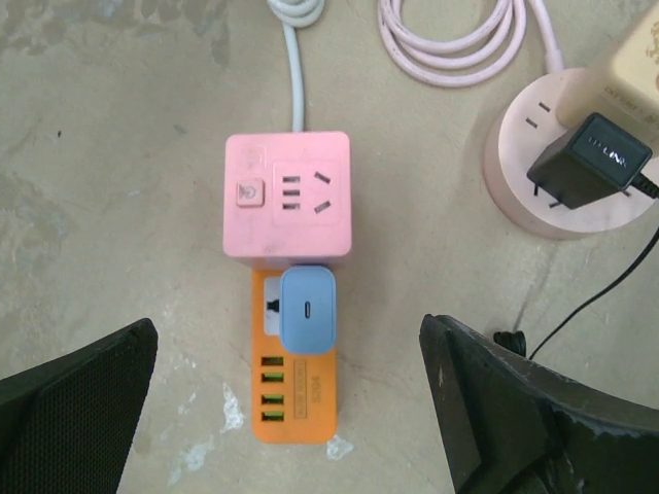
- Let me know the depth of the point at [529, 247].
- Approximately 288 mm.
- If you measured straight from the point at [420, 197] to the point at [70, 143] with a ruler, what would you get?
- Approximately 245 mm.
- How far is the point at [420, 197] from where the picture was taken?
- Approximately 293 mm.
- Please report the distance between the lens and the point at [242, 296].
- Approximately 290 mm.
- What is the distance between the point at [22, 362] and the point at [136, 306], measured point to point?
- Approximately 87 mm.
